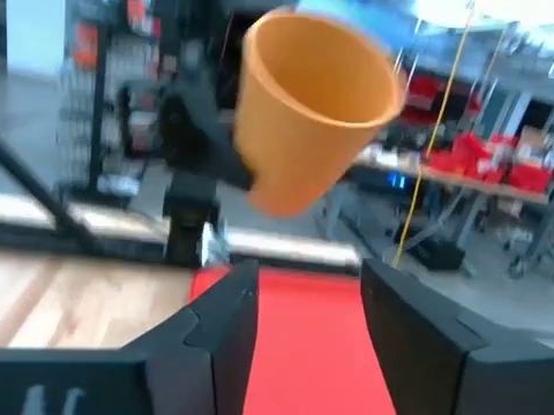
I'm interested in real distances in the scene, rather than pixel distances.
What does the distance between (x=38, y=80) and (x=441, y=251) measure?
5119 millimetres

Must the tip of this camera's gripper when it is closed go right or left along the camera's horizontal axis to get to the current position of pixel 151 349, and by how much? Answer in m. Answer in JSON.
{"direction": "left", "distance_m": 0.028}

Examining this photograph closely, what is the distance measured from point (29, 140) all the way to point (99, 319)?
3215 mm

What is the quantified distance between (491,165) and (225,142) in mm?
2909

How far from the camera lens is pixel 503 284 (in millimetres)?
3028

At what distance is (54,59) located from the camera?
177.21 inches

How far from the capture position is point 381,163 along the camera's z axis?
8.223 feet

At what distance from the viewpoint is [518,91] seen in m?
4.896

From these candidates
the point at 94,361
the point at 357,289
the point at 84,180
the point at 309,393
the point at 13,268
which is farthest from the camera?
the point at 84,180

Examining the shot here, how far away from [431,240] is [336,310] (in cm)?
269.3

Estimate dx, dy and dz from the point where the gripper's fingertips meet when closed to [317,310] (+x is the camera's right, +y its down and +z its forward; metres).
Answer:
(0.056, 0.146, 0.487)

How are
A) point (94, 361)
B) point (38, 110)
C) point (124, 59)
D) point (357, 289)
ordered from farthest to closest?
point (38, 110) > point (124, 59) > point (357, 289) > point (94, 361)

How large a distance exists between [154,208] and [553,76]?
5165 millimetres

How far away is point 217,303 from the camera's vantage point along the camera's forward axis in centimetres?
7.5

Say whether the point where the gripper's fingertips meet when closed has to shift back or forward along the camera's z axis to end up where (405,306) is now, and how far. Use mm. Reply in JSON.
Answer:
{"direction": "back", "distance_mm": 32}

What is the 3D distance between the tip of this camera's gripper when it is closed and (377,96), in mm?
125

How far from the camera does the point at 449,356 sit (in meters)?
0.062

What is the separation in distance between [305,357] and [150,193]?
8.450 feet

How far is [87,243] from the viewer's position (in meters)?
0.566

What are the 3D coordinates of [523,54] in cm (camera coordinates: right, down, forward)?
(315.5, -196.0, 478.4)

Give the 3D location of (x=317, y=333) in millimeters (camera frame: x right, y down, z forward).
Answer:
(59, 184, 541)

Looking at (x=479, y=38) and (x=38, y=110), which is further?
(x=479, y=38)

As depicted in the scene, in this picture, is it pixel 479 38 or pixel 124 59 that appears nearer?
pixel 124 59

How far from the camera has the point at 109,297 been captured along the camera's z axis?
0.507 meters

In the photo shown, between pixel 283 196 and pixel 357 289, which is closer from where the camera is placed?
pixel 283 196

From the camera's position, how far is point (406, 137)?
109.92 inches

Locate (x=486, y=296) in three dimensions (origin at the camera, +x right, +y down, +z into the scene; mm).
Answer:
(1547, 661, 2752)
